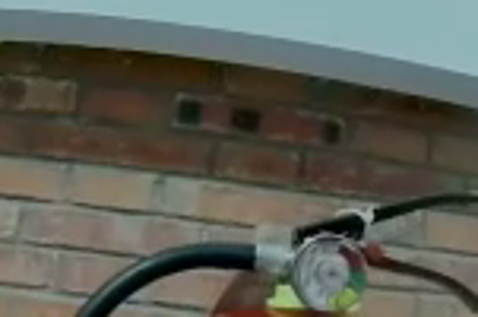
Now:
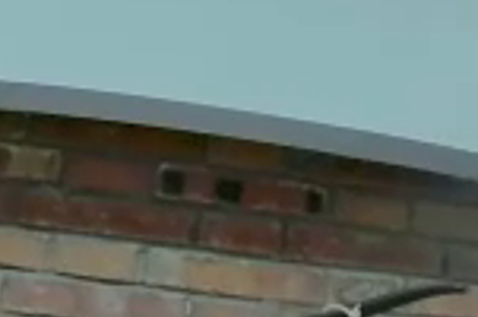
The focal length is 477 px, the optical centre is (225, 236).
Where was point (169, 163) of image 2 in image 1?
[185, 92]
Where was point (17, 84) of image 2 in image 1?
[31, 12]
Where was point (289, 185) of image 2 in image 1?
[307, 115]
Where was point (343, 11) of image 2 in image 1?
out of view
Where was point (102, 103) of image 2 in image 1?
[117, 29]
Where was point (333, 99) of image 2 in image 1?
[352, 24]
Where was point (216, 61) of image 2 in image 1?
out of view
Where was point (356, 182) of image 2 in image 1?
[375, 113]
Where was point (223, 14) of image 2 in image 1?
out of view
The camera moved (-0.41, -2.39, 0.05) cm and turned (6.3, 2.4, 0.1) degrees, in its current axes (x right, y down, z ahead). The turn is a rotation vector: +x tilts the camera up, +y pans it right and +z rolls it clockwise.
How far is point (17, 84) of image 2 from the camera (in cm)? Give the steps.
In image 1: (31, 12)
Lens distortion: too large to triangulate
Depth ≈ 49.8 cm
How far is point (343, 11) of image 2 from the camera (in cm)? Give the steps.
In image 1: out of view, so can't triangulate
Depth ≈ 53.0 cm
